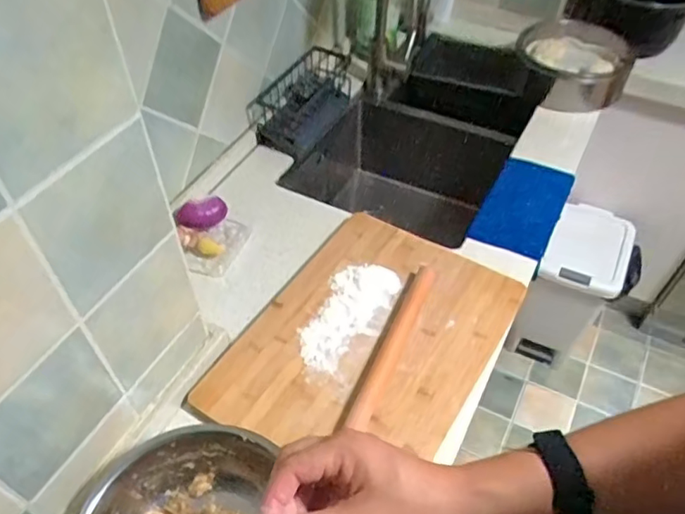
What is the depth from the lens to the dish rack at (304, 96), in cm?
116.7
